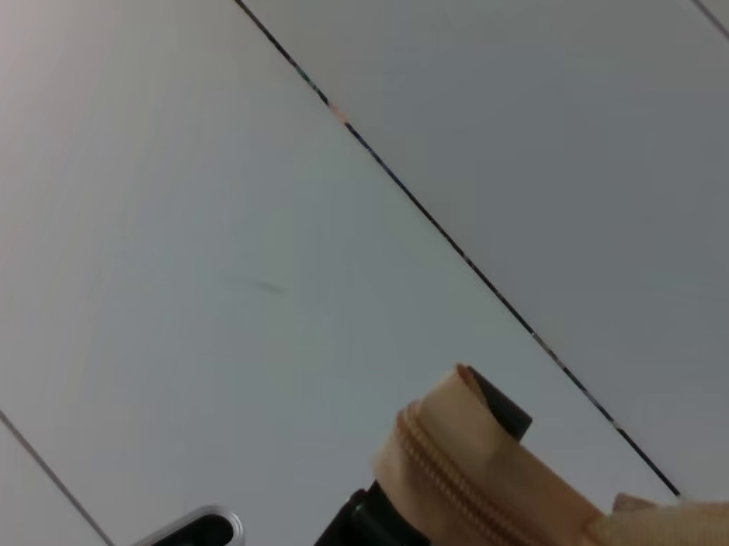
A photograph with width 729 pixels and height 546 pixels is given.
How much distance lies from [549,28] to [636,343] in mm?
273

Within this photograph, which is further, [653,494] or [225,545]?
[653,494]

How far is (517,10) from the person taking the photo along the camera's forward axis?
56.0 cm

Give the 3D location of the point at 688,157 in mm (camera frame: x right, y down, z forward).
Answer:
(199, -71, 520)

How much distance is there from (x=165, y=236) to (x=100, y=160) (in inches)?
3.57

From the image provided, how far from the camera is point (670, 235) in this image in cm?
57.6

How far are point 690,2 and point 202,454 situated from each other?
1.677 ft

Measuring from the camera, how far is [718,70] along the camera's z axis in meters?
0.466

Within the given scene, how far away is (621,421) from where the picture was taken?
2.560ft

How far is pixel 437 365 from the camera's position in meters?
0.781

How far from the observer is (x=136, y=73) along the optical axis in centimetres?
81.1

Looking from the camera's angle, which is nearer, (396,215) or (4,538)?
(4,538)

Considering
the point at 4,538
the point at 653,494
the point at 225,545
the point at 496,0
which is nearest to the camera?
the point at 225,545

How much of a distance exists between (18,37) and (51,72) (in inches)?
1.75

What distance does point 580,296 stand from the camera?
2.322 ft

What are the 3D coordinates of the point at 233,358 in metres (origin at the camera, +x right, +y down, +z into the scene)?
(-0.115, 0.076, 0.754)

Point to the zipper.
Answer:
(496, 524)

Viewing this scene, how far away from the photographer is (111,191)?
77.8 cm
